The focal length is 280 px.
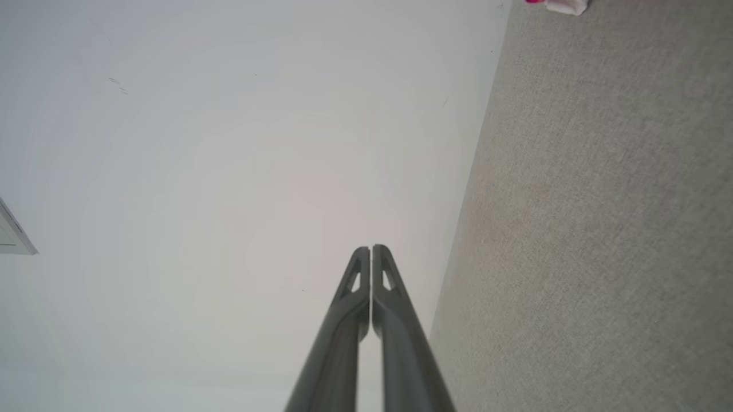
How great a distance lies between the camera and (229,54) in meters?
0.479

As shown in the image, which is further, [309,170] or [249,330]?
[249,330]

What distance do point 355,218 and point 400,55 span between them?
34.0 cm

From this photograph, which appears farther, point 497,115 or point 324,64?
point 324,64

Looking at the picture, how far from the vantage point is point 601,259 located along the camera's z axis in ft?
0.538

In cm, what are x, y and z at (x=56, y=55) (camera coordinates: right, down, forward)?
(-53.5, -26.0, 46.1)

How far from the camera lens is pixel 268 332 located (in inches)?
31.02

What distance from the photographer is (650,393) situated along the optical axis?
133 millimetres

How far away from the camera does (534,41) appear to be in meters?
0.248

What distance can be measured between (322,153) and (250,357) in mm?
665

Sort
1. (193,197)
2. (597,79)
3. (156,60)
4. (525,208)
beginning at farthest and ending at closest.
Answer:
(193,197) > (156,60) > (525,208) > (597,79)

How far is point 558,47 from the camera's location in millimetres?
212

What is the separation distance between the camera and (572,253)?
187 mm

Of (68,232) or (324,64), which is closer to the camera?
(324,64)

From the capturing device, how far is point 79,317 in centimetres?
69.7

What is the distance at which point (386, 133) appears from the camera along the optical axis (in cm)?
56.0

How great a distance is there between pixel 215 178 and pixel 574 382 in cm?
62.5

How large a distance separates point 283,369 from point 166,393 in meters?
0.358

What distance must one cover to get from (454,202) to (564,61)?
1.433 ft

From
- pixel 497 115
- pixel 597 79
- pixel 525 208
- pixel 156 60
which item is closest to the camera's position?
pixel 597 79

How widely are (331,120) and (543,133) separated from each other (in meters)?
0.393

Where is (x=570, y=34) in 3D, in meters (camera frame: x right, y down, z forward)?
(0.150, -0.125, 0.199)

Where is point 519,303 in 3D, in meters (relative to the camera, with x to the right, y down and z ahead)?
(0.136, 0.086, 0.247)
